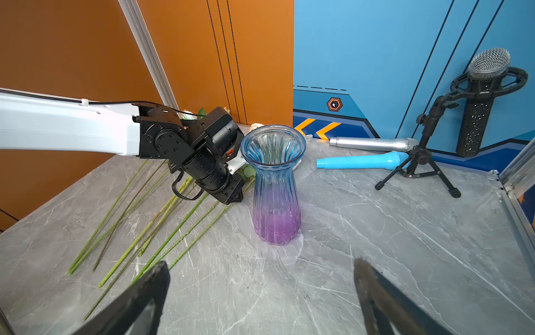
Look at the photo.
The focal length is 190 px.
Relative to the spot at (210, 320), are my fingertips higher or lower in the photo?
Higher
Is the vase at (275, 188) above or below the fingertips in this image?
Above
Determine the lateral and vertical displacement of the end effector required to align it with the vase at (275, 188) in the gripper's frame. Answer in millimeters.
Right by 21 millimeters and down by 87 millimeters
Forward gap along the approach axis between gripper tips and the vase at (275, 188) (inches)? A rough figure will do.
8 inches
